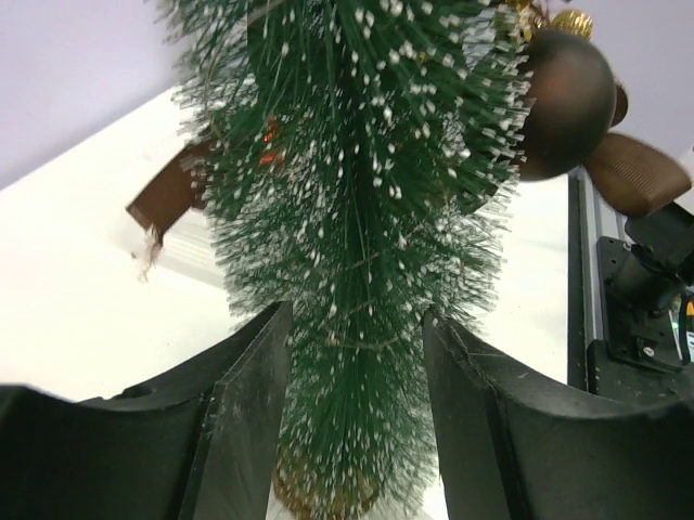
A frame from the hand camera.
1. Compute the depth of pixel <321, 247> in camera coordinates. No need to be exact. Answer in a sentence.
From the look of it, pixel <321, 247> is 143 mm from the camera.
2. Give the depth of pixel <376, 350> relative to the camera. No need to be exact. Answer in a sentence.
From the viewpoint of this photo, pixel <376, 350> is 163 mm away.
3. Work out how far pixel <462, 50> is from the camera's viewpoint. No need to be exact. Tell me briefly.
The z-distance from the camera to pixel <462, 50> is 110 mm.
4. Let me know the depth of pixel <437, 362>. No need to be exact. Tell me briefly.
The image puts pixel <437, 362> at a depth of 114 mm.
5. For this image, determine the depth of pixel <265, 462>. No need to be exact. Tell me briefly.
The camera is separated from pixel <265, 462> by 104 mm.
